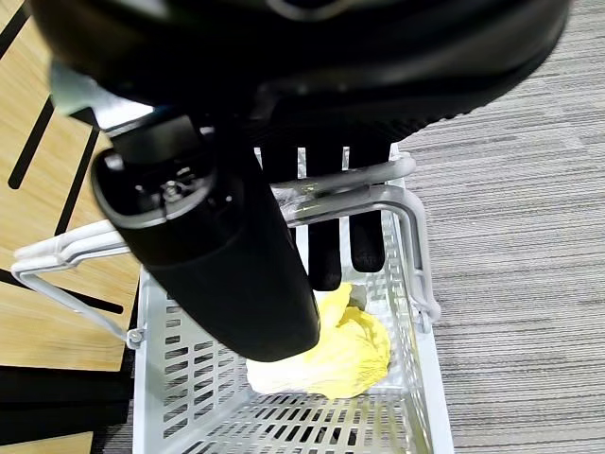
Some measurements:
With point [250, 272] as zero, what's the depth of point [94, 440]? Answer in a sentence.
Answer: The additional distance from the camera to point [94, 440], beyond point [250, 272], is 43.7cm.
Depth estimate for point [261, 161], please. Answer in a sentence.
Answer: The camera is separated from point [261, 161] by 10.8cm.
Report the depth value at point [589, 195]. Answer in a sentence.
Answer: The image puts point [589, 195] at a depth of 62.8cm.
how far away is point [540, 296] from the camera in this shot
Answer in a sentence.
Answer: Point [540, 296] has a depth from the camera of 55.5cm.
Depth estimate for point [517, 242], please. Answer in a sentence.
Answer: The distance between the lens and point [517, 242] is 60.9cm.
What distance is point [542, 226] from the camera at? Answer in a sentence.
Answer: Judging by eye, point [542, 226] is 61.6cm from the camera.
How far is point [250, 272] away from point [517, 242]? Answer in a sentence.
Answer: As the crow flies, point [250, 272] to point [517, 242] is 72.1cm.
